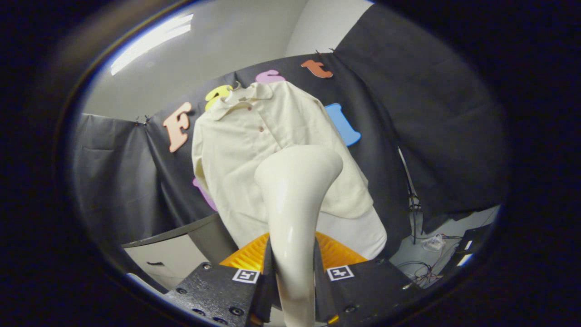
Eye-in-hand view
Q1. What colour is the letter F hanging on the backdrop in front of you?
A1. The letter F is a pale orange or peach colour.

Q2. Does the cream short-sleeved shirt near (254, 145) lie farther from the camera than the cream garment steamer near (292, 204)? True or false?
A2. true

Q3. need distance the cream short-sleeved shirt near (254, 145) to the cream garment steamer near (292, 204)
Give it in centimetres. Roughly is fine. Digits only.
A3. 31

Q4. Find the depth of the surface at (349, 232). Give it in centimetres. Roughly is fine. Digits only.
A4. 33

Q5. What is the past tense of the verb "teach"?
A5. Taught

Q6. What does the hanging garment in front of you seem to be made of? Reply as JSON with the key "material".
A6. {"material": "fabric"}

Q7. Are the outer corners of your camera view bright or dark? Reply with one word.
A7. Dark

